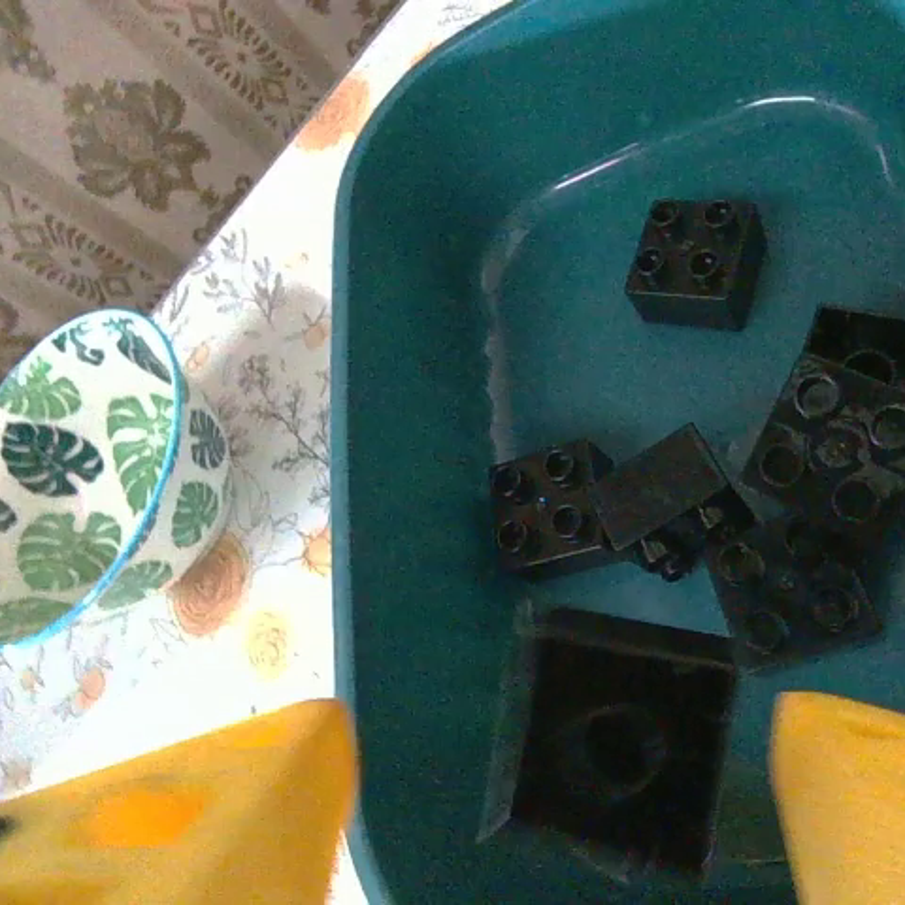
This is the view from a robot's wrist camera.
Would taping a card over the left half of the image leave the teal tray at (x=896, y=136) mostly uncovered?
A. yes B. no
A.
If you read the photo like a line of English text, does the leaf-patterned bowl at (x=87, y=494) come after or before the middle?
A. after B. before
B.
